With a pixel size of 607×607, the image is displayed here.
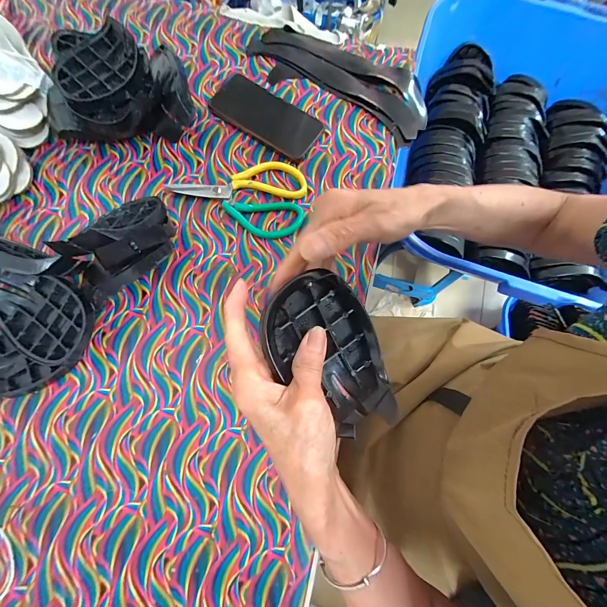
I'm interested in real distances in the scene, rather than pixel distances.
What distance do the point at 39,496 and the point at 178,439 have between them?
158mm

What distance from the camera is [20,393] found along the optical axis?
0.33 m

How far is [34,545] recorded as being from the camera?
0.31 meters

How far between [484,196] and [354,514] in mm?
315

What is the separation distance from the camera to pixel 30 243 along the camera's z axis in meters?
0.38

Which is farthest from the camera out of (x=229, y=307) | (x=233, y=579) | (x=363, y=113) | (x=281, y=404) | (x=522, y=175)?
(x=522, y=175)

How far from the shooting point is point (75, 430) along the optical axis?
333mm

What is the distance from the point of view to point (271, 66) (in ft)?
1.50

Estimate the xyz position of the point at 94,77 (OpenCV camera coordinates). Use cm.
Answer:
(-26.9, -29.2, 37.3)

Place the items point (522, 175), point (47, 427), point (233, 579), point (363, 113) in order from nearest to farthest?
point (233, 579) → point (47, 427) → point (363, 113) → point (522, 175)

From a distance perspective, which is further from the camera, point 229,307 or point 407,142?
point 407,142

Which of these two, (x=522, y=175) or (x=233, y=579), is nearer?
(x=233, y=579)

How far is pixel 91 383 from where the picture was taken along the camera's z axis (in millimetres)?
343

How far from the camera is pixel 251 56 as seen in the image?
458 millimetres

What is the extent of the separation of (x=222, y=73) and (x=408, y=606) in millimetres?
691

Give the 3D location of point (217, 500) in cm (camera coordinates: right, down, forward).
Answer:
(-9.5, 21.7, 31.7)

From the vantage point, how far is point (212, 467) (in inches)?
12.78

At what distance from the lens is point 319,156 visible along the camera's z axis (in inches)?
16.70

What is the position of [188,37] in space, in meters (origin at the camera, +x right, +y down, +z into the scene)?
(-0.188, -0.433, 0.471)

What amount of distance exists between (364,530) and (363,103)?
0.53m

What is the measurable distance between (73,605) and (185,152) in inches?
21.47

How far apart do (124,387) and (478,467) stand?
370 mm

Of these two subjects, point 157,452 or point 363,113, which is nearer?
point 157,452
